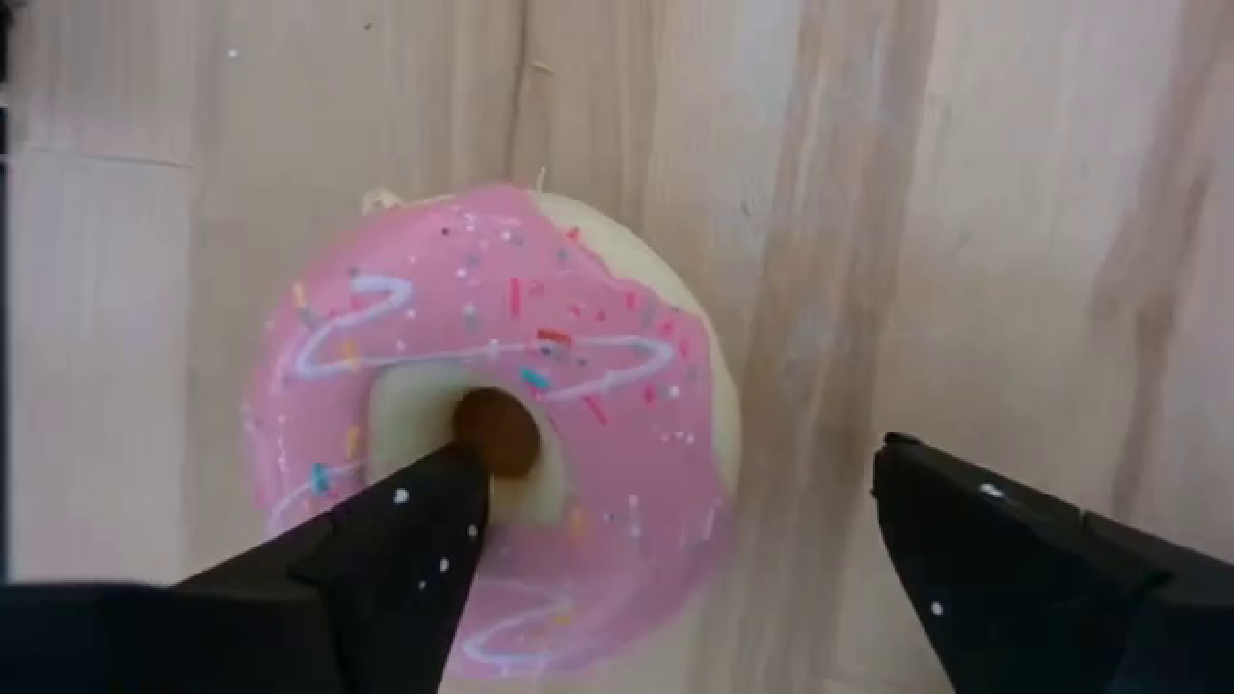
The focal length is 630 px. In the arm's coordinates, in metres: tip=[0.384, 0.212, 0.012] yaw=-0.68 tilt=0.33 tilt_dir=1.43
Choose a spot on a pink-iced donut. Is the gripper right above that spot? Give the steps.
Pink-iced donut: pixel (506, 413)
Going straight down, the gripper lands at: (679, 455)
Error right in the image ≈ -0.028 m
Error up in the image ≈ 0.008 m
Image right, in the arm's axes = (cos(yaw), sin(yaw)) = (cos(-0.68), sin(-0.68)) = (0.778, -0.629)
Image up, in the arm's axes = (-sin(yaw), cos(yaw)) = (0.629, 0.778)
Move = error right × image right + error up × image up = -0.028 × (0.778, -0.629) + 0.008 × (0.629, 0.778) = (-0.017, 0.024) m
Goal = tip + move = (0.384, 0.212) + (-0.017, 0.024) = (0.367, 0.236) m
Length of the move = √((-0.017)² + 0.024²) = 0.029 m
Lined up (within 0.02 m)? 0.029 ≥ 0.02, so no
